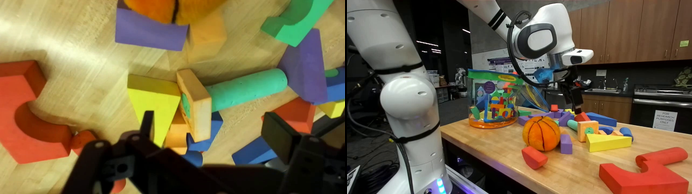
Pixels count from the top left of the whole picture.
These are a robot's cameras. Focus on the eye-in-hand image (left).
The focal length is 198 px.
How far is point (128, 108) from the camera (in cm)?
32.0
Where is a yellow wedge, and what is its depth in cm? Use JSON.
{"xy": [153, 98], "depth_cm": 26.7}
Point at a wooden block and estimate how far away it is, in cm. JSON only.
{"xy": [202, 113], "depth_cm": 23.9}
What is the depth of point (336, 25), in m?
0.285
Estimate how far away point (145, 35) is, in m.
0.213
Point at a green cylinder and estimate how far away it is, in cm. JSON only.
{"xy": [246, 87], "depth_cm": 27.5}
